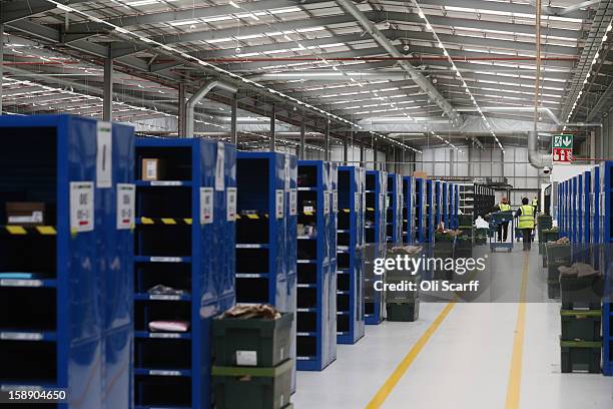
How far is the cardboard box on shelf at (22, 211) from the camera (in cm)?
576.6
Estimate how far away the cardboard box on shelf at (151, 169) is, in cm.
782.4
